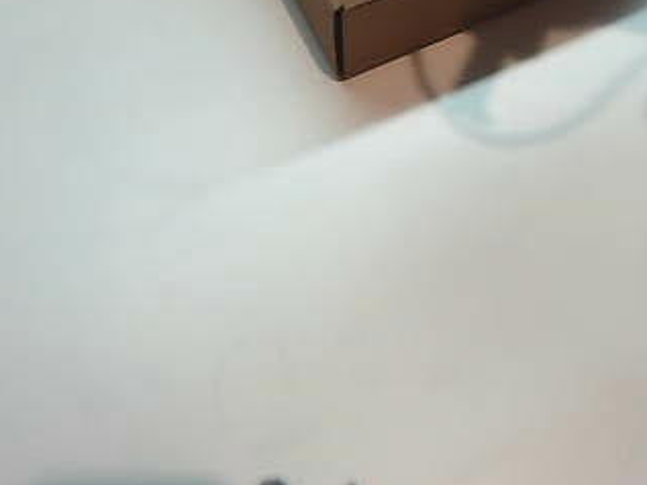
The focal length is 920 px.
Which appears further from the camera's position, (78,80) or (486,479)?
(78,80)

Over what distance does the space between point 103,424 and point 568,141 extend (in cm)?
24.8

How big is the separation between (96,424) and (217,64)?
0.587 feet

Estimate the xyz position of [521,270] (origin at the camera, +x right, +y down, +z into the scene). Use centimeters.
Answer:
(9.1, 1.3, 42.4)

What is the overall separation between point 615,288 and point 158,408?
209 millimetres

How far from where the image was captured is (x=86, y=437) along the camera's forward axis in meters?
0.408

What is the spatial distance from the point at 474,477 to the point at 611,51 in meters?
0.223

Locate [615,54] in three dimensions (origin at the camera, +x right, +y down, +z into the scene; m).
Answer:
(0.150, -0.097, 0.460)

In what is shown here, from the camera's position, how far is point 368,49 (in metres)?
0.441

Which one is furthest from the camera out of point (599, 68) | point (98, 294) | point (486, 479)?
point (599, 68)

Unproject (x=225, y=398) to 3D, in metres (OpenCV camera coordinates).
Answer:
(-0.041, 0.066, 0.411)

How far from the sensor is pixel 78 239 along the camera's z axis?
43.7 centimetres

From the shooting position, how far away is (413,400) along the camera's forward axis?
40.7 cm

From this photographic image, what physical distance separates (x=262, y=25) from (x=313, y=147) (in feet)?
0.244

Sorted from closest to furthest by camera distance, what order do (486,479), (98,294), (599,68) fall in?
(486,479), (98,294), (599,68)

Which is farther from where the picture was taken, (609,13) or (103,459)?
(609,13)

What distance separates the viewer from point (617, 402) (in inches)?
15.88

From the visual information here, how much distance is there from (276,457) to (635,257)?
0.607ft

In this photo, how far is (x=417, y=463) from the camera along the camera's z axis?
399 mm

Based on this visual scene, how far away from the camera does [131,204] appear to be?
0.442m

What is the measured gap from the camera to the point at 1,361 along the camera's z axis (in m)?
0.420

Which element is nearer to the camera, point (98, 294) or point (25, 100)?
point (98, 294)

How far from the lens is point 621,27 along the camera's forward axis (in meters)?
0.465
